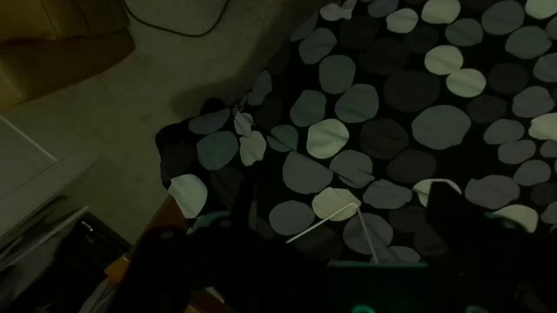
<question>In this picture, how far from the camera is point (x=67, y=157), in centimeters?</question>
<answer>165.7 centimeters.</answer>
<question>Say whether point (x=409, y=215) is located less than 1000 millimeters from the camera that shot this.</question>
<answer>Yes.</answer>
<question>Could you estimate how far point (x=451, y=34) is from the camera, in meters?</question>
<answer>0.507 meters.</answer>
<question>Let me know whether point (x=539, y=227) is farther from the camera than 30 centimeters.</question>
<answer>Yes.</answer>
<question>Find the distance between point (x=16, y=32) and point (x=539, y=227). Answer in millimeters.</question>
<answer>1227 millimeters.</answer>
